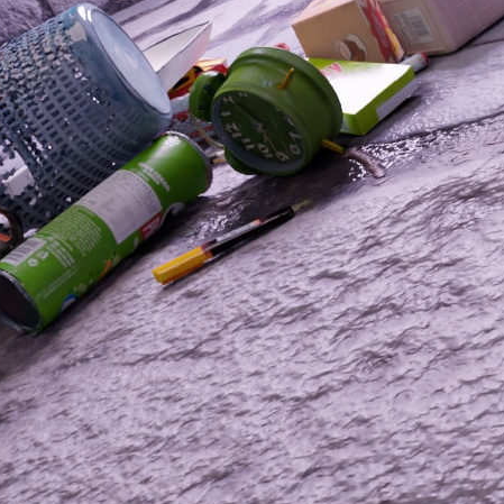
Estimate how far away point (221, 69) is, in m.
1.136
